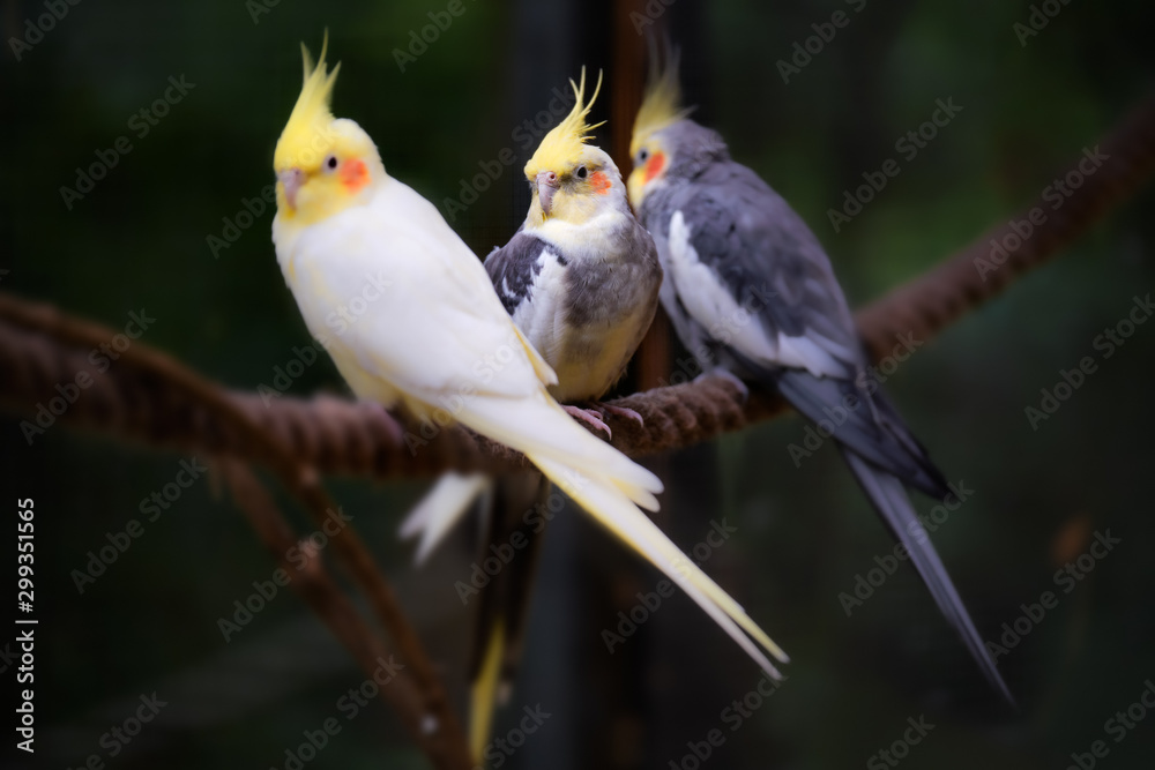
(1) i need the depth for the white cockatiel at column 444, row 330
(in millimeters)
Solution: 501 mm
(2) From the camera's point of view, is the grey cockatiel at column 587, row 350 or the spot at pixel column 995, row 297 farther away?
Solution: The spot at pixel column 995, row 297
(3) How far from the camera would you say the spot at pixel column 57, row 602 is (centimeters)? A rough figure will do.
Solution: 53 cm
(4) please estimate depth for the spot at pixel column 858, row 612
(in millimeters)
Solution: 736 mm
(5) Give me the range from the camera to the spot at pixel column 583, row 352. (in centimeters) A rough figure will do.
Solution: 53 cm
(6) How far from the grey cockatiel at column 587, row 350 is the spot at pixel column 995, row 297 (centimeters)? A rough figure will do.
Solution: 35 cm
